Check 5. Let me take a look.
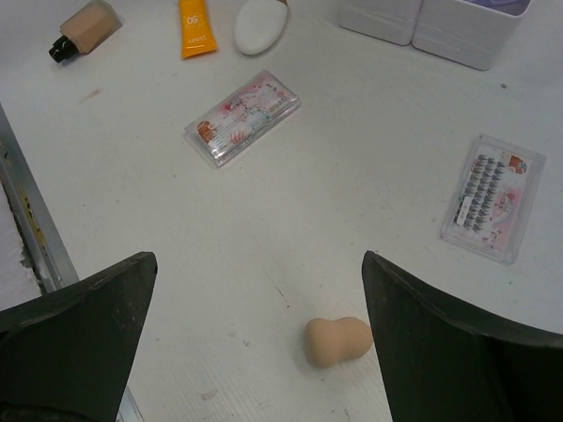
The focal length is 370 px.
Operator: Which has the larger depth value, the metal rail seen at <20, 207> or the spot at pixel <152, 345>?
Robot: the metal rail seen at <20, 207>
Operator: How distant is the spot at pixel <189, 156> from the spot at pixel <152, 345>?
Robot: 19.8 centimeters
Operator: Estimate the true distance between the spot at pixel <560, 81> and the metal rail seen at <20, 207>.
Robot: 60.5 centimeters
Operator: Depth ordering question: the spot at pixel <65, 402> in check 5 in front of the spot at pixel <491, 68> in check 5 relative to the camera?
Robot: yep
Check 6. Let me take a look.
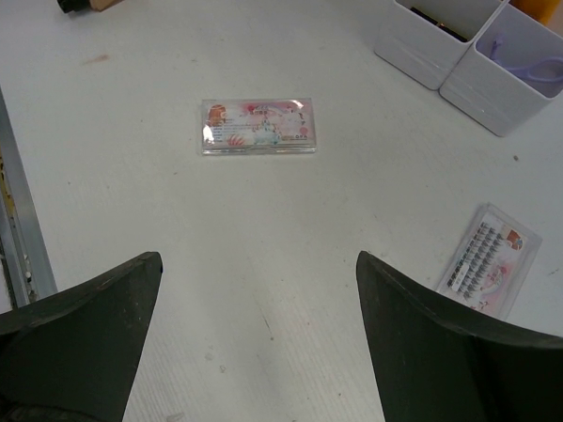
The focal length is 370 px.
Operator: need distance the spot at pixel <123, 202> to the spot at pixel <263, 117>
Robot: 16.4 centimeters
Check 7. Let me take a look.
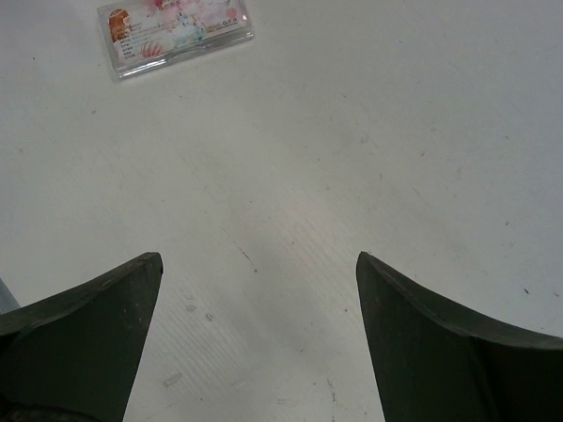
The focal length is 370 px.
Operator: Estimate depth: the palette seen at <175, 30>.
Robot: 29.7 centimeters
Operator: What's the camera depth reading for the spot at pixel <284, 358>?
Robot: 26.3 centimeters
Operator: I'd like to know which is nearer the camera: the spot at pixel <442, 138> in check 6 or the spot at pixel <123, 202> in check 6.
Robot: the spot at pixel <123, 202> in check 6
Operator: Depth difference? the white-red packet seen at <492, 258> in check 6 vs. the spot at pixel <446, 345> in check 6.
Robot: 28.8 centimeters
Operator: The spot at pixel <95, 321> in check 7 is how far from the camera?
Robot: 9.5 centimeters
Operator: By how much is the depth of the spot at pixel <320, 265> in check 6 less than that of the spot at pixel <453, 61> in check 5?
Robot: 7.7 centimeters
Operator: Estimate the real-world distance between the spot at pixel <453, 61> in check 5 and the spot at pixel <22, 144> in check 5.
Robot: 51.5 centimeters
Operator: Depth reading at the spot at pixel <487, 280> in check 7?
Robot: 27.4 centimeters
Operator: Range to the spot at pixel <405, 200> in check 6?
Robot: 37.9 centimeters
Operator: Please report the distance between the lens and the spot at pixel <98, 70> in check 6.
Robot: 40.7 centimeters
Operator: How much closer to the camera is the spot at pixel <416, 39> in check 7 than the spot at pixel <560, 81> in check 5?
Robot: 8.9 centimeters
